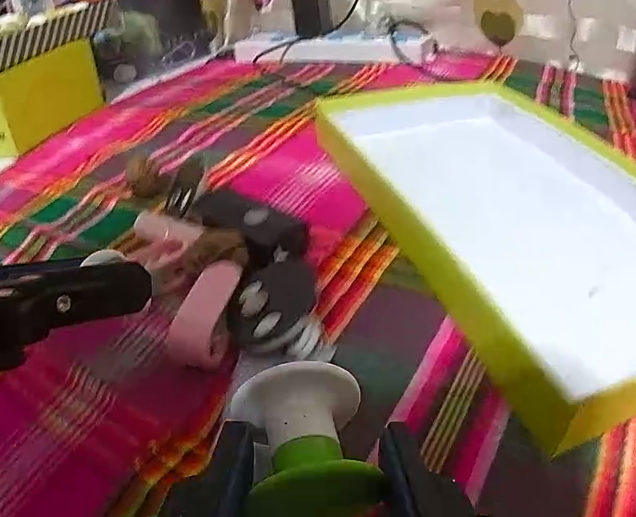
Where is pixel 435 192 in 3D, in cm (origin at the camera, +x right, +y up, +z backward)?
(7.0, 4.0, -29.0)

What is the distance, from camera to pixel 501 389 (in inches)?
6.69

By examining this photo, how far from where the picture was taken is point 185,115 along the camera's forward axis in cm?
46.2

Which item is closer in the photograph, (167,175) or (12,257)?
(12,257)

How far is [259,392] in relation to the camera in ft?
0.373

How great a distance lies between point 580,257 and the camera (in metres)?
0.229

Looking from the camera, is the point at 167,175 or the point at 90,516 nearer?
the point at 90,516

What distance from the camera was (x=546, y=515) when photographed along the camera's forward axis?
0.129 metres

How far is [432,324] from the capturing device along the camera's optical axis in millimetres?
204

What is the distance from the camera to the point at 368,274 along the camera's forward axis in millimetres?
234

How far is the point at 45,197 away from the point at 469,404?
352 millimetres

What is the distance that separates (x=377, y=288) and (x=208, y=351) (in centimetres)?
8.4

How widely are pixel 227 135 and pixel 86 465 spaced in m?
0.301

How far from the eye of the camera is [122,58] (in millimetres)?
651

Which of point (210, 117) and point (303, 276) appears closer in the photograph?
point (303, 276)

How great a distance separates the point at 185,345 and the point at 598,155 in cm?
26.4

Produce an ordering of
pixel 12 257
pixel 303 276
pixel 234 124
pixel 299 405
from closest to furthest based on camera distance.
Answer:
1. pixel 299 405
2. pixel 303 276
3. pixel 12 257
4. pixel 234 124

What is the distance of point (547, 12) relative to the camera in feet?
1.673

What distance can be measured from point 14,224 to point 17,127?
0.193 m

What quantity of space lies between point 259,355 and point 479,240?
0.433ft

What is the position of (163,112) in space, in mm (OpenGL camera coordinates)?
(-159, 155, -483)

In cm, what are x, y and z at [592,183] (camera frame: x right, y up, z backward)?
(17.7, 5.3, -28.3)

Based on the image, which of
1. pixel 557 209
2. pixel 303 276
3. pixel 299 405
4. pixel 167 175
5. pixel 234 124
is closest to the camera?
pixel 299 405
